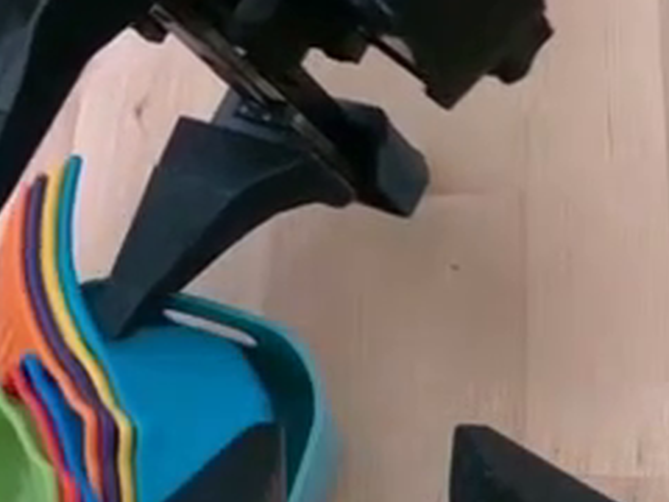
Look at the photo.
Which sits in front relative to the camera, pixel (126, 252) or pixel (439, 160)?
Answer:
Pixel (126, 252).
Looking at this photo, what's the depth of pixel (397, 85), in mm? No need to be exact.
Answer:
Approx. 365 mm.
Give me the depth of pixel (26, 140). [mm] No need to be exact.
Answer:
Approx. 217 mm.
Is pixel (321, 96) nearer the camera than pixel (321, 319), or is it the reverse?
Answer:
Pixel (321, 96).
